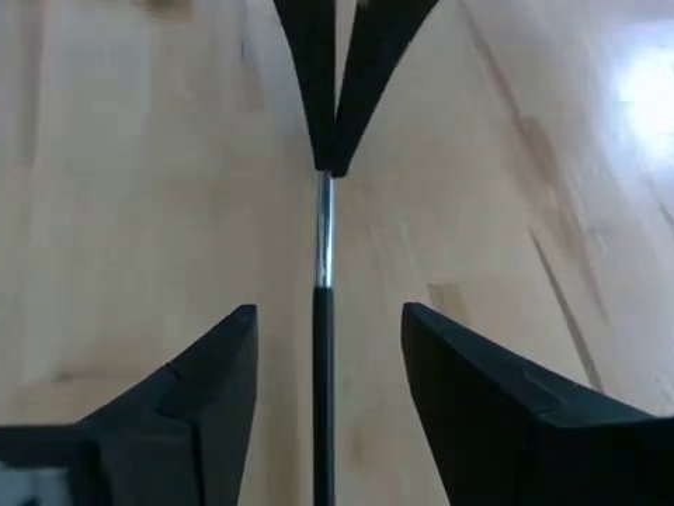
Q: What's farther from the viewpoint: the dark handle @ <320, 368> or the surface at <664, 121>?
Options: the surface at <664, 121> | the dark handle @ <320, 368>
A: the surface at <664, 121>
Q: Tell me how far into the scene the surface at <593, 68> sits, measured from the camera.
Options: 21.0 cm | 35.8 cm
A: 21.0 cm
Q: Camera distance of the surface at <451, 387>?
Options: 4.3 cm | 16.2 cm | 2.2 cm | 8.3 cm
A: 8.3 cm
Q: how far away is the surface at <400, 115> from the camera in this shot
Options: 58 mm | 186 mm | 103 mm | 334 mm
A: 186 mm
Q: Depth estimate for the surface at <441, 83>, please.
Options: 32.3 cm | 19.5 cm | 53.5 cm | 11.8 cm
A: 19.5 cm
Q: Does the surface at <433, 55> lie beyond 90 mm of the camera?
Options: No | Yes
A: Yes
